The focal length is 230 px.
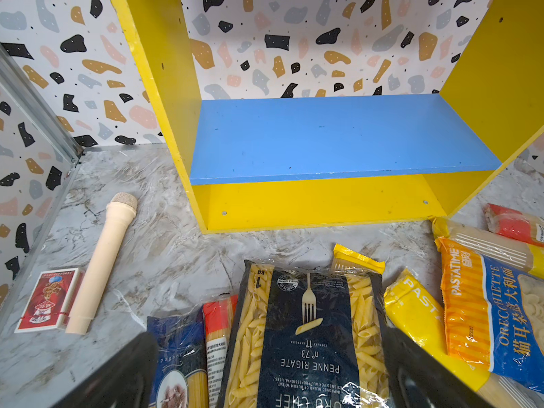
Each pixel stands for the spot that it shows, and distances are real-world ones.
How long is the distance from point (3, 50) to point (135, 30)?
1.519ft

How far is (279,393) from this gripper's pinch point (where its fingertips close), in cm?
20.4

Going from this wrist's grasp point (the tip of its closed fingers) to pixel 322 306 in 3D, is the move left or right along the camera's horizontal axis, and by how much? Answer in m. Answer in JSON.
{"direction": "right", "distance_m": 0.068}

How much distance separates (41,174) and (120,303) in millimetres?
371

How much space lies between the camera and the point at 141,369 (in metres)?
0.079

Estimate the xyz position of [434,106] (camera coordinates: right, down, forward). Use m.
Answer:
(0.318, -0.176, 0.460)

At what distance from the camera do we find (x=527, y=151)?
0.652 m

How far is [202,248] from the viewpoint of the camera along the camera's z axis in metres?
0.427

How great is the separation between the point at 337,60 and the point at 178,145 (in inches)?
16.97

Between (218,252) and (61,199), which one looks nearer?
(218,252)

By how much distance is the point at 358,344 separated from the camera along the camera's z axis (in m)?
0.273

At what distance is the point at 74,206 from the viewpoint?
0.474 meters

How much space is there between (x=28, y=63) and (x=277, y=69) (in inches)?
19.35

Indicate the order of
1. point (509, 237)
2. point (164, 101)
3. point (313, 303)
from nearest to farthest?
1. point (164, 101)
2. point (313, 303)
3. point (509, 237)

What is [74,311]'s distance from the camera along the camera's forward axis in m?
0.329

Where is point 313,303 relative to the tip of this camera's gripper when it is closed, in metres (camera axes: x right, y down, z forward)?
(0.057, 0.068, 0.206)

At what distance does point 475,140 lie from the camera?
39.9 cm

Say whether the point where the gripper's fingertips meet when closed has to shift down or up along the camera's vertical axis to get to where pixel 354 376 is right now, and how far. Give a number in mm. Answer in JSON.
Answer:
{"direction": "down", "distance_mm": 123}

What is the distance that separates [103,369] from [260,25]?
55.1 centimetres

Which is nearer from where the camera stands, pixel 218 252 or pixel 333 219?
pixel 218 252

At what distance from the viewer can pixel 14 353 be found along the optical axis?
0.321 m

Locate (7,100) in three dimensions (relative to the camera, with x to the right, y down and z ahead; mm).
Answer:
(-520, -190, 460)

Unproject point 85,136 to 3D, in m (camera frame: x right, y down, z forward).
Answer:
(-0.469, -0.157, 0.583)

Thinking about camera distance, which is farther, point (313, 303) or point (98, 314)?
point (98, 314)

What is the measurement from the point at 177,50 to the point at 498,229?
615 millimetres

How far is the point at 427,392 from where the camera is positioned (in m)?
0.065

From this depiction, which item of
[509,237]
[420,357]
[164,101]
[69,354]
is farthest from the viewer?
[509,237]
